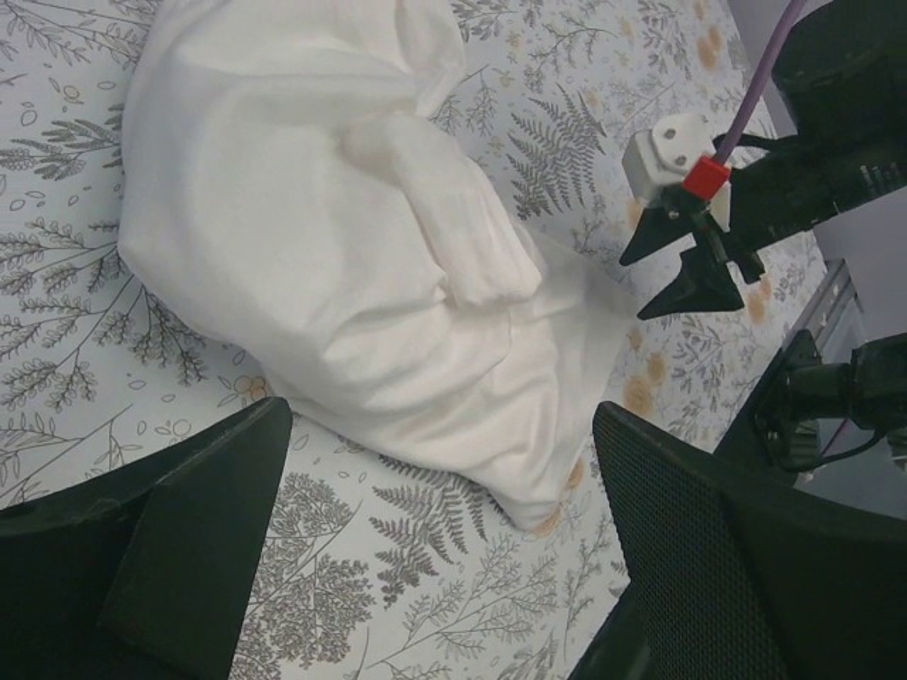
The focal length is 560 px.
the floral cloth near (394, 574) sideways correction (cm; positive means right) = -2.7
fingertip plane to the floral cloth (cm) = 2.4
